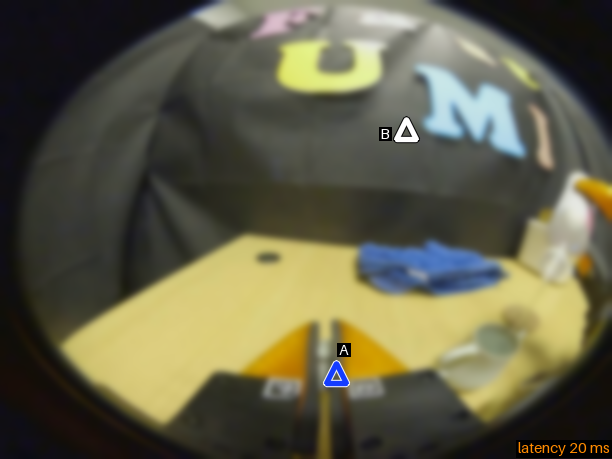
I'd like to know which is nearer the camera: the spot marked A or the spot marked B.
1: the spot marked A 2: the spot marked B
1
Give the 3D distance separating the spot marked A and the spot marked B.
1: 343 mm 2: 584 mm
2
